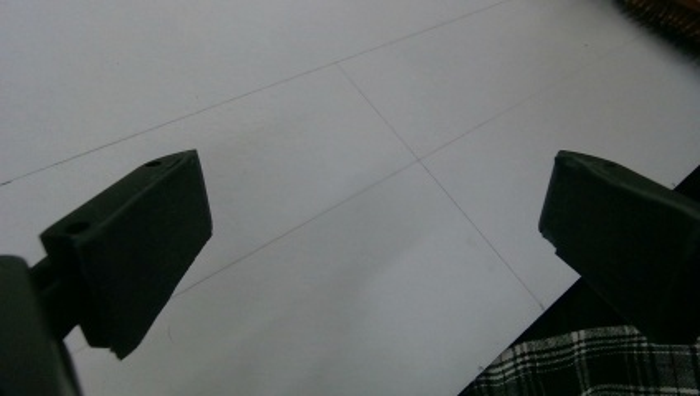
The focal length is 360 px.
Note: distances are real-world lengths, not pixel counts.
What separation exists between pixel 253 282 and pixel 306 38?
0.18 m

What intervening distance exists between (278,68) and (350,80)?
4.9 cm

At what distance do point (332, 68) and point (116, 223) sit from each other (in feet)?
0.69

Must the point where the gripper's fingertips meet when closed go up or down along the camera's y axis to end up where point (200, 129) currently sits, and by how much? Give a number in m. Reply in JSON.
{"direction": "up", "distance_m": 0.035}

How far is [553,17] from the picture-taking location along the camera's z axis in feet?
1.06

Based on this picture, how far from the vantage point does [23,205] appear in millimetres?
168

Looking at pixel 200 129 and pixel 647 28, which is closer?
pixel 200 129

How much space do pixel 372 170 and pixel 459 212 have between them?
0.06 meters

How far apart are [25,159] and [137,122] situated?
0.177 feet

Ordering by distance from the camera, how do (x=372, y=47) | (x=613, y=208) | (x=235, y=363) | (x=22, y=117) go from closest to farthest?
(x=613, y=208) < (x=235, y=363) < (x=22, y=117) < (x=372, y=47)

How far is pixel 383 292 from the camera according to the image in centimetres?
17.9

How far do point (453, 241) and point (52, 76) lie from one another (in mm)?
248

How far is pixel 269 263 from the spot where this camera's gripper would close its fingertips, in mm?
89

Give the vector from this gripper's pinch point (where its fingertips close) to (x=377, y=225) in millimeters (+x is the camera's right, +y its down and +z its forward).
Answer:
(10, 19, 88)

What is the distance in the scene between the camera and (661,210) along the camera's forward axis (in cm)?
6.6

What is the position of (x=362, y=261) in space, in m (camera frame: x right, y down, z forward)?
(0.006, 0.033, 0.185)

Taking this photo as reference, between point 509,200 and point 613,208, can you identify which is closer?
point 613,208

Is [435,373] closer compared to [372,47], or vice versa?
[435,373]

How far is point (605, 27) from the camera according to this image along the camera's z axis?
1.077ft

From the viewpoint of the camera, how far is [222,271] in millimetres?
170

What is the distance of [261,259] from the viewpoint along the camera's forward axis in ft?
0.58

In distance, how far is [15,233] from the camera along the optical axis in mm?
162

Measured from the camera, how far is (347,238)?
190 mm

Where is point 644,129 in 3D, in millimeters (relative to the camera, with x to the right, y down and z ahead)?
(225, -53, 271)

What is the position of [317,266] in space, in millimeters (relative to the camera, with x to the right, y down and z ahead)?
(-16, 34, 180)

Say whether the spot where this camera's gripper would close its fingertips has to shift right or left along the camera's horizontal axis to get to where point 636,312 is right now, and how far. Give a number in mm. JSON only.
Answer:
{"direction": "right", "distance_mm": 53}

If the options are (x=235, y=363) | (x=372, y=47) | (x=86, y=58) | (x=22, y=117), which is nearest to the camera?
(x=235, y=363)
